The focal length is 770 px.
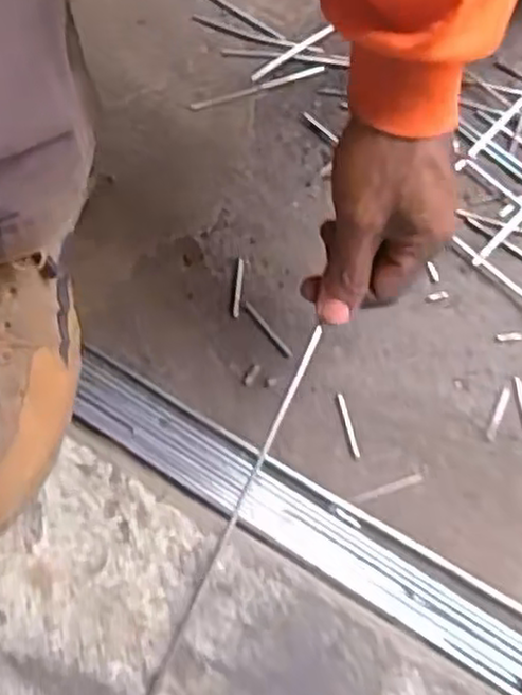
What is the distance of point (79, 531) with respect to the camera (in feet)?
1.313

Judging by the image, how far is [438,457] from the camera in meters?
0.508

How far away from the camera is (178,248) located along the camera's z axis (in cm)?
53.2

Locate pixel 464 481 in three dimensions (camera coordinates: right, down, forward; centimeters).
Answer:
(12.9, 8.5, 50.5)

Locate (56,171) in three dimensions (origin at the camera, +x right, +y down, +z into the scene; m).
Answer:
(-0.090, -0.077, 0.328)

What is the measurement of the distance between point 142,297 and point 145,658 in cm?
23.3

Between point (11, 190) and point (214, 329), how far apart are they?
222 millimetres

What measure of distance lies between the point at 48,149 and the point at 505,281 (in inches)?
13.13

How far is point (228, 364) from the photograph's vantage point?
51.7cm

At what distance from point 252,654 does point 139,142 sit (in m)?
0.349

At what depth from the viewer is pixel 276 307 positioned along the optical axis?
53.0cm

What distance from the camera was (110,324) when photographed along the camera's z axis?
20.32 inches

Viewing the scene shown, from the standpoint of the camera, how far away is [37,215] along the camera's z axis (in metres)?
0.335

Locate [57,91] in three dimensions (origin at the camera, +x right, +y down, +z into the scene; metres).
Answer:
(-0.088, -0.110, 0.320)

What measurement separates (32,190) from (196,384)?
21.6 centimetres

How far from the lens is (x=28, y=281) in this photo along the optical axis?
0.371m

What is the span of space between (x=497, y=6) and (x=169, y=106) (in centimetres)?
28.8

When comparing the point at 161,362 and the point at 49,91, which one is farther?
the point at 161,362

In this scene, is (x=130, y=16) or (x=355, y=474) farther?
(x=130, y=16)

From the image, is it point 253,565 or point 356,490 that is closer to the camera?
point 253,565

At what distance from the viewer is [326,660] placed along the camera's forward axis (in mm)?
386

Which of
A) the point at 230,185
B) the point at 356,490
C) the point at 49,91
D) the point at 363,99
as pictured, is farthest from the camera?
the point at 230,185

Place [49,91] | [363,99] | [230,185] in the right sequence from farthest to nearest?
[230,185], [363,99], [49,91]
